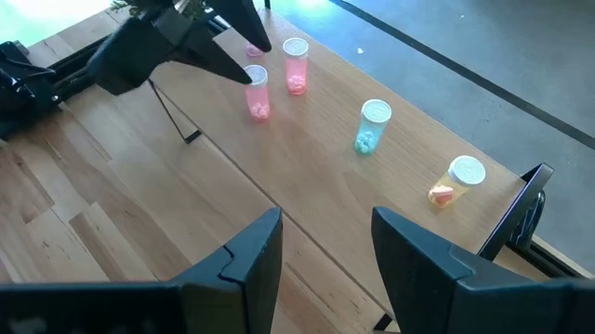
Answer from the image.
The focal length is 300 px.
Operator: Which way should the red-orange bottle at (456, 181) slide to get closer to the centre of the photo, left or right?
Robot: left
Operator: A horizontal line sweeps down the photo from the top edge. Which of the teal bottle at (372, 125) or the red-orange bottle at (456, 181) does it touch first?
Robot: the teal bottle
